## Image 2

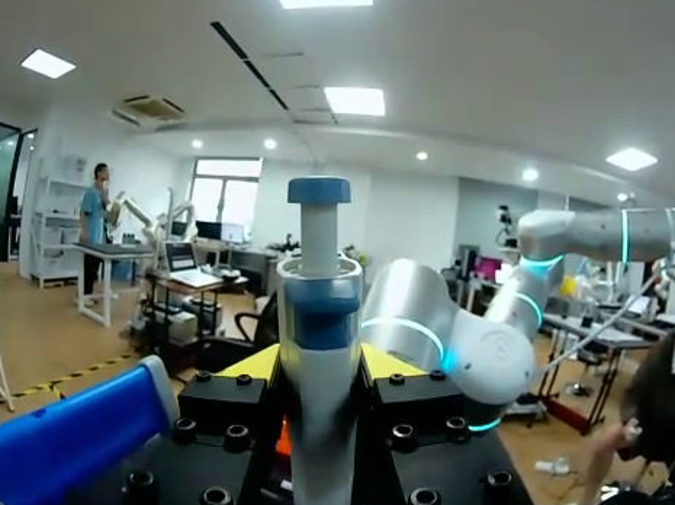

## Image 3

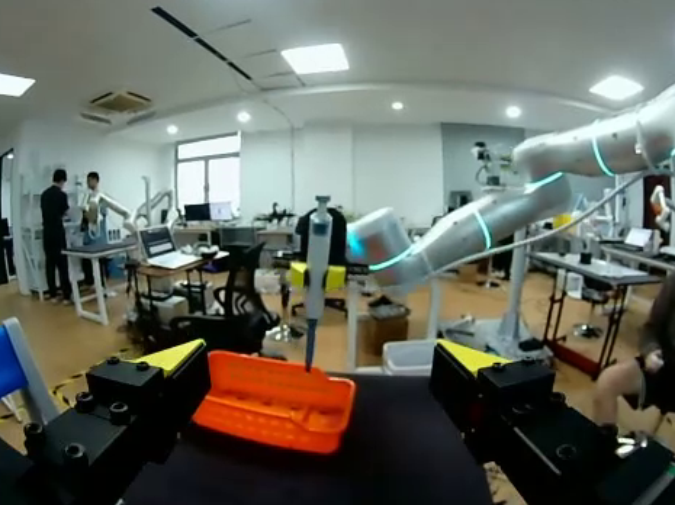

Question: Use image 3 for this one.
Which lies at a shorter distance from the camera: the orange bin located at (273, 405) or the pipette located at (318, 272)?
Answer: The pipette is nearer the lens.

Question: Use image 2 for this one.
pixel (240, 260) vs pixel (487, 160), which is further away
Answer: Looks like pixel (240, 260).

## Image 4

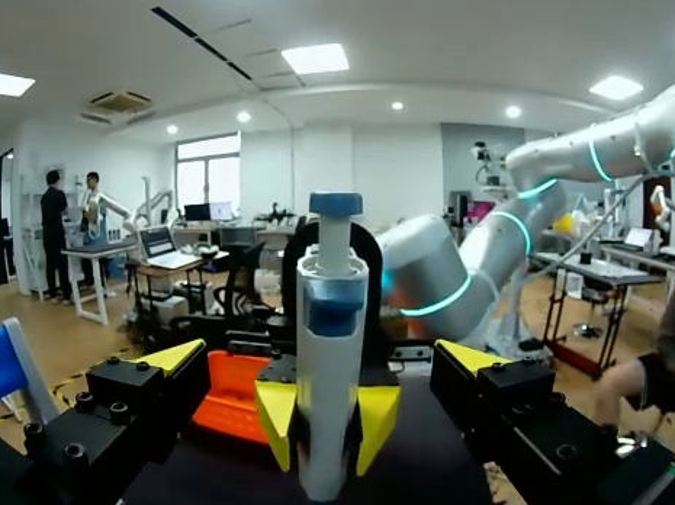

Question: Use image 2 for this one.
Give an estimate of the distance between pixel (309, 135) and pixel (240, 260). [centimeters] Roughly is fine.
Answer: Close to 260 centimetres.

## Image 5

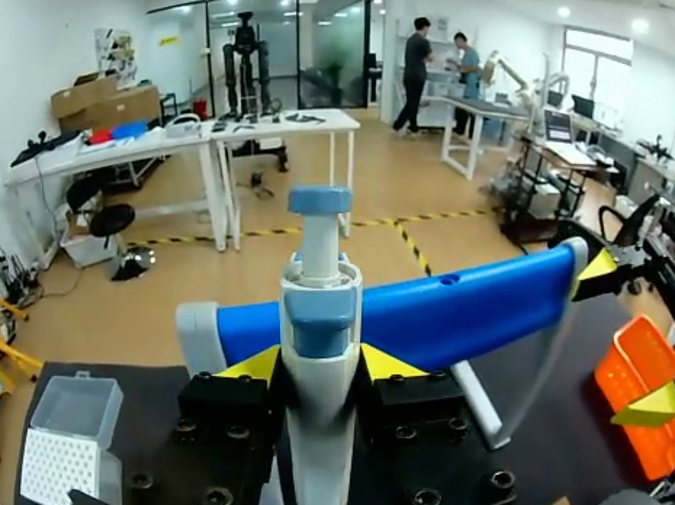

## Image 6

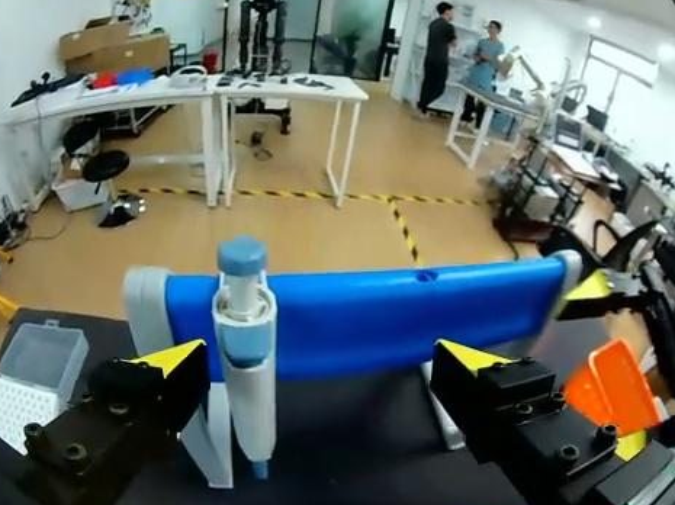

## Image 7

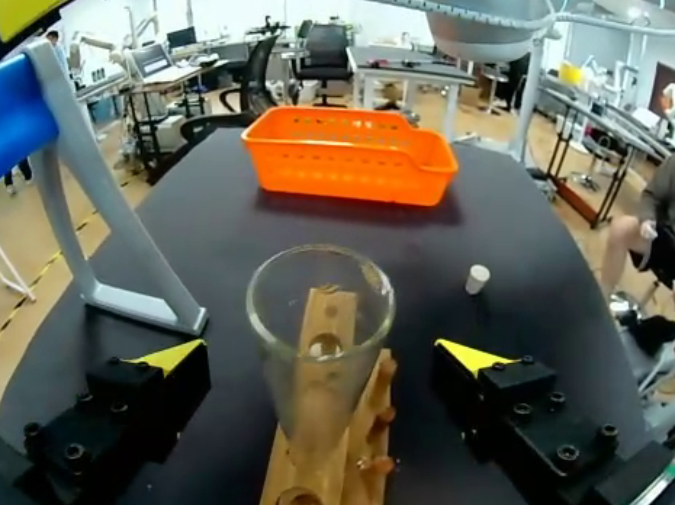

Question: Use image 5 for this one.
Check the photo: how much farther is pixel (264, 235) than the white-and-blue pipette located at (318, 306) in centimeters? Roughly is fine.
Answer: Close to 193 centimetres.

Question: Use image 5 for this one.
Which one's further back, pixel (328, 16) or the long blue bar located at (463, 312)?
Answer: Pixel (328, 16) sits farther back.

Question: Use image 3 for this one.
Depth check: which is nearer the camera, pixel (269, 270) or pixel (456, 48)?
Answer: Pixel (456, 48) is the nearer one.

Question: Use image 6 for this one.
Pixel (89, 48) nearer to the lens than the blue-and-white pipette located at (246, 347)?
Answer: no

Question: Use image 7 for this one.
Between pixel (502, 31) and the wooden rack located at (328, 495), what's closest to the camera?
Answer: The wooden rack located at (328, 495) is closer.

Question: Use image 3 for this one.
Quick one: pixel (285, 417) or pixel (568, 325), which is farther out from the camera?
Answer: Pixel (568, 325) is further.

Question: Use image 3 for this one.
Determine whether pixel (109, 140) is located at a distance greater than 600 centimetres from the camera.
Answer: no

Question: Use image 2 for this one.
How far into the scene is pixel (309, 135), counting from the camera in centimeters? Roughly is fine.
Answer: 406 centimetres or so.

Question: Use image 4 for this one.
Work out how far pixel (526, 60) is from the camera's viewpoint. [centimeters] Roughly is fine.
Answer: Roughly 229 centimetres.

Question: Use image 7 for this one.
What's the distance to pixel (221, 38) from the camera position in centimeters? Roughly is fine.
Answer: I'd say 411 centimetres.

